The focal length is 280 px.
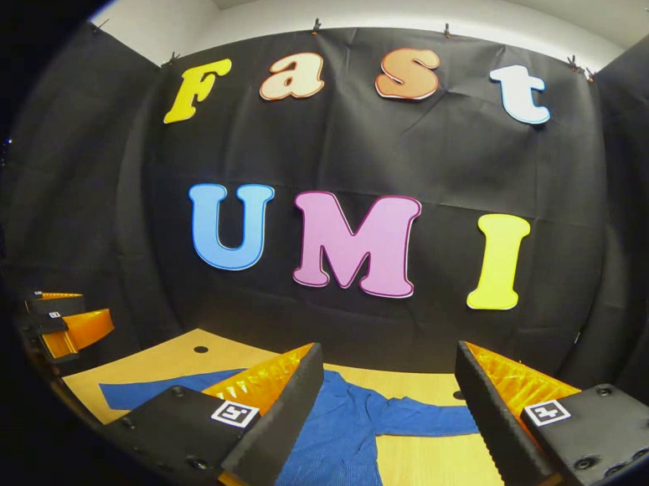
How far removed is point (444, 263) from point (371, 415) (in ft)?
1.653

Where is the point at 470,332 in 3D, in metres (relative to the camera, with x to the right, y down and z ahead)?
(0.417, 0.314, 0.677)

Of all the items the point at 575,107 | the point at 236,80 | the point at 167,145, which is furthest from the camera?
the point at 167,145

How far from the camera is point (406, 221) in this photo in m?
0.693

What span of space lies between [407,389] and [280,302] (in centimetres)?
49.6

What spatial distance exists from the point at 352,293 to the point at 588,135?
3.298ft

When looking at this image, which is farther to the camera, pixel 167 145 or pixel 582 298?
pixel 167 145

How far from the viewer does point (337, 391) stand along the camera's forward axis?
2.171 feet

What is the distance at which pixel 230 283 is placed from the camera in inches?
35.39

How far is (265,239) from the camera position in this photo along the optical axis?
83.9 cm

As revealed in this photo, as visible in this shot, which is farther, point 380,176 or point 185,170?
point 185,170

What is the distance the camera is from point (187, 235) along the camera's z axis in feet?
3.060

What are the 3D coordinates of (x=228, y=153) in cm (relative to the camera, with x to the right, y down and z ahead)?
(-34.8, -33.7, 84.7)

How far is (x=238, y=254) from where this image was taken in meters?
0.870

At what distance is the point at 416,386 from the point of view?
0.671 m

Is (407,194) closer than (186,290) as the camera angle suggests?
Yes

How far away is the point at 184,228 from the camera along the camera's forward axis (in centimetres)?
93.3

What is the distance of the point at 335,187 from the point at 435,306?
18.98 inches

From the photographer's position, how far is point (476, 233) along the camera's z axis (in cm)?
64.6

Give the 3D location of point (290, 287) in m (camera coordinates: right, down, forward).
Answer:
(-0.111, 0.157, 0.835)

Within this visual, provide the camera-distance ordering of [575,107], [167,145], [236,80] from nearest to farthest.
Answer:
[575,107]
[236,80]
[167,145]

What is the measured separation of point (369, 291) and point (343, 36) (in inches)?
39.82

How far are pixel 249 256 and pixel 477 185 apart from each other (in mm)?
737
